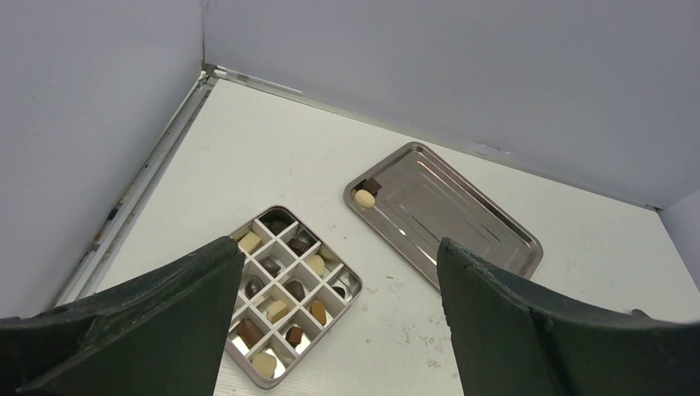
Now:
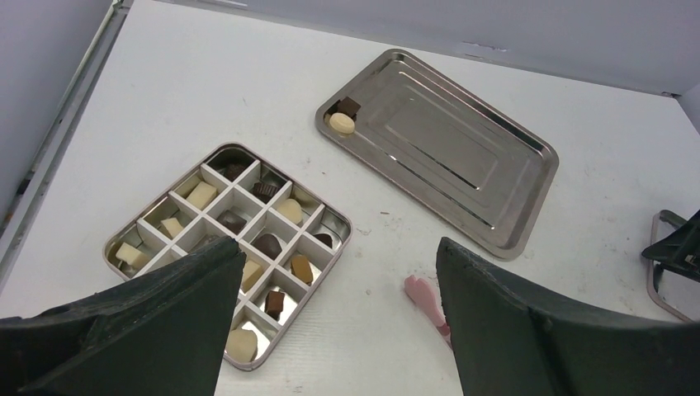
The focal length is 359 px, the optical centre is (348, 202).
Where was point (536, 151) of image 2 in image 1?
[524, 242]
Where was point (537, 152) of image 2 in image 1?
[526, 243]
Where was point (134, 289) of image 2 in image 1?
on the gripper
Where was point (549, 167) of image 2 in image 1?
[534, 258]
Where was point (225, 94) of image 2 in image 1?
[276, 163]
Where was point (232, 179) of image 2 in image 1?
[275, 233]
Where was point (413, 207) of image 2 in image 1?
[413, 276]
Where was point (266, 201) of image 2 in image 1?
[299, 255]
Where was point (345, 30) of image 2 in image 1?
[377, 121]
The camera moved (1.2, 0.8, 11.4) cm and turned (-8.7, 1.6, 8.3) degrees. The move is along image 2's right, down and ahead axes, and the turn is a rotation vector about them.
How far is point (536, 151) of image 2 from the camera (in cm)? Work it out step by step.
Match in image 1: (524, 242)
Lens distortion: small
Without the rotation = (524, 242) rotated by (8.7, -1.6, -8.3) degrees = (512, 163)
Parallax in x = 512 - 536 = -24 px
Pixels from centre = 512 - 348 = 164 px
Depth = (focal length * move right - pixels from centre * move ahead) / parallax = (359 * 1.2 - 164 * 11.4) / (-24) = (430.8 - 1869.6) / (-24) = -1438.8 / (-24) = 59.9 cm
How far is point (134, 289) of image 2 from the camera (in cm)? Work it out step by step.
Match in image 1: it moves with the camera, so can't triangulate
Estimated depth ~ 9.0 cm
